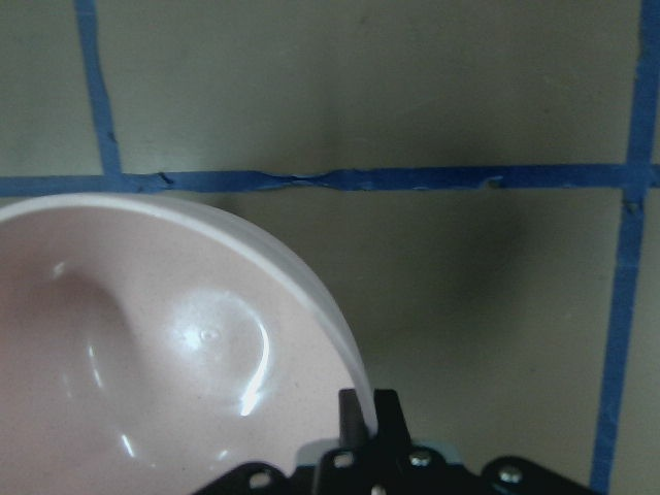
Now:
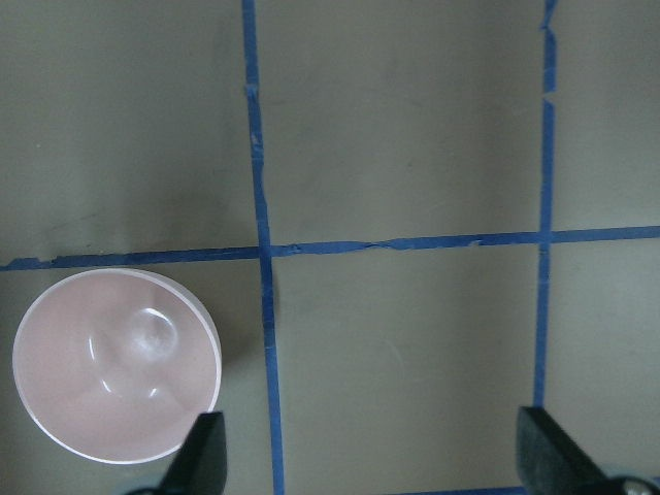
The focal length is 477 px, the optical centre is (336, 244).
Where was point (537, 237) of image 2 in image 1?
[620, 175]
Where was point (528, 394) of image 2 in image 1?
[577, 460]
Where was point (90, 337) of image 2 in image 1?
out of view
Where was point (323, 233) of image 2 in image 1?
[208, 155]
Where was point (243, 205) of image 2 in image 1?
[71, 101]
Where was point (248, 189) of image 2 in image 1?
[75, 70]
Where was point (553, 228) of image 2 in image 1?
[653, 159]
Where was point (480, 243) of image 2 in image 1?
[501, 184]
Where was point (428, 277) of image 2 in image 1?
[399, 244]
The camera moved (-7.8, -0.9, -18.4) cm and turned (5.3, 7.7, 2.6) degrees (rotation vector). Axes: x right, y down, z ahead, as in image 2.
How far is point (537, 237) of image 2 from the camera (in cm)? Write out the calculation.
Match in image 1: (620, 175)
Lens distortion: small
Without the rotation = (620, 175) rotated by (-5.3, -7.7, -2.6) degrees = (535, 212)
Parallax in y = 212 − 237 = -25 px
Pixels from centre = 212 − 244 = -32 px
Depth = (focal length × move down − pixels from centre × move ahead) ÷ parallax = (477 × (-0.9) − (-32) × (-18.4)) ÷ (-25) = (-429.3 − 588.8) ÷ (-25) = -1018.1 ÷ (-25) = 40.7 cm
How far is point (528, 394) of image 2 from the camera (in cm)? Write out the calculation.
Match in image 1: (577, 460)
Lens distortion: small
Without the rotation = (577, 460) rotated by (-5.3, -7.7, -2.6) degrees = (520, 491)
Parallax in y = 491 − 394 = 97 px
Pixels from centre = 491 − 244 = 247 px
Depth = (focal length × move down − pixels from centre × move ahead) ÷ parallax = (477 × (-0.9) − 247 × (-18.4)) ÷ 97 = (-429.3 − (-4544.8)) ÷ 97 = 4115.5 ÷ 97 = 42.4 cm
